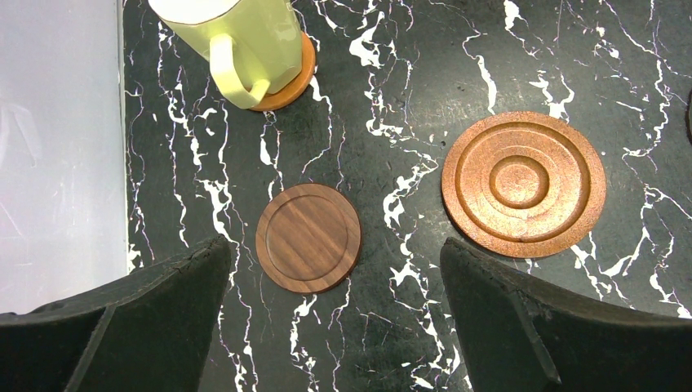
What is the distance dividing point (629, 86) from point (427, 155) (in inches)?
6.13

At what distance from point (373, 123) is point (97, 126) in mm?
297

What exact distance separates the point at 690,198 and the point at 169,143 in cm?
42.3

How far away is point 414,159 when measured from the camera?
28.5 cm

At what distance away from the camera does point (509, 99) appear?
0.913 feet

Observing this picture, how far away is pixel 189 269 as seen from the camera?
0.357ft

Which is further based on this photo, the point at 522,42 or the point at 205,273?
the point at 522,42

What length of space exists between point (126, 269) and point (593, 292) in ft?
1.248

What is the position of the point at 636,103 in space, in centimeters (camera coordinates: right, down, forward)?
(21.9, -7.1, 25.6)

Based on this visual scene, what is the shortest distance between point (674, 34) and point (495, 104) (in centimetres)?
13.5

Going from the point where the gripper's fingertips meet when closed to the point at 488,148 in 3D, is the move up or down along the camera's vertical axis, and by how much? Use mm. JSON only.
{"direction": "up", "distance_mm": 56}

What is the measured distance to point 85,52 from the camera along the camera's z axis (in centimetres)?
38.9

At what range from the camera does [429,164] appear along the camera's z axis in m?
0.282

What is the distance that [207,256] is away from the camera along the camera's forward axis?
0.407ft

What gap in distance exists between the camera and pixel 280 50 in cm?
27.0

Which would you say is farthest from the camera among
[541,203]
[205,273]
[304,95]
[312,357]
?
[304,95]

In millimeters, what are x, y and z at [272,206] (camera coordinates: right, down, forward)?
(-57, 6, 298)

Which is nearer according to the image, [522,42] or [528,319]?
[528,319]

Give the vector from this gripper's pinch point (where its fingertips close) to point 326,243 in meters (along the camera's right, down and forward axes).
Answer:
(-0.008, 0.017, 0.131)

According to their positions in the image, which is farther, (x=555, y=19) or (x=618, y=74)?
(x=555, y=19)

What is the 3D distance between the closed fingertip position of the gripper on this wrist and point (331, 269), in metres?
0.130

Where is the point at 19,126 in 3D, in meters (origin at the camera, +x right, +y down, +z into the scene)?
(-0.276, -0.062, 0.300)

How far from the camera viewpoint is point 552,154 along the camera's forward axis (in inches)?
9.99

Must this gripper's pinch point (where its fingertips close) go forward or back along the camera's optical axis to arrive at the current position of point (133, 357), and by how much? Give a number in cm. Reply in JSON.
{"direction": "back", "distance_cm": 6.9}

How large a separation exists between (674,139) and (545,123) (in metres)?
0.086

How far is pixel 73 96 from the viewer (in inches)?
14.20

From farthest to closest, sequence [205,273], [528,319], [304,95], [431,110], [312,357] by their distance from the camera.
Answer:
[304,95]
[431,110]
[312,357]
[205,273]
[528,319]
